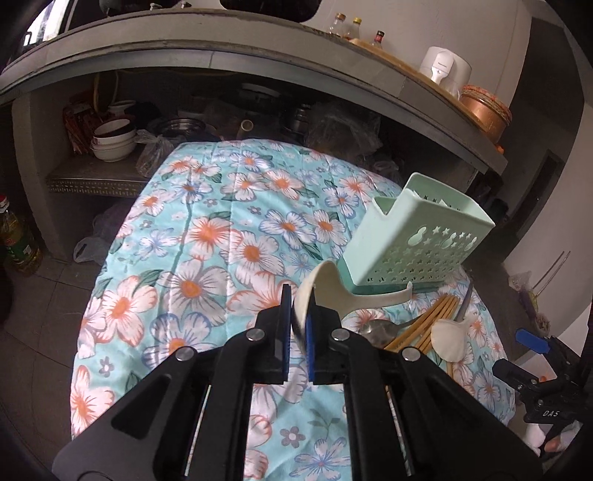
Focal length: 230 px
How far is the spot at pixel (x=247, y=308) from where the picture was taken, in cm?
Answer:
Roughly 18.9 centimetres from the viewpoint.
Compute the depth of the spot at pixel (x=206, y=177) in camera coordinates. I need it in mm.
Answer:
Its depth is about 315 millimetres.
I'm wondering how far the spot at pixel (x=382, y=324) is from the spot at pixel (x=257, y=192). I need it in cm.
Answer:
23.6 centimetres
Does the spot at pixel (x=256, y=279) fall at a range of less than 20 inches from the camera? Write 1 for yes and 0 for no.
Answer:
1
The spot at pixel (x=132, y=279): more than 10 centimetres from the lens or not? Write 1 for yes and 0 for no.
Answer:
1
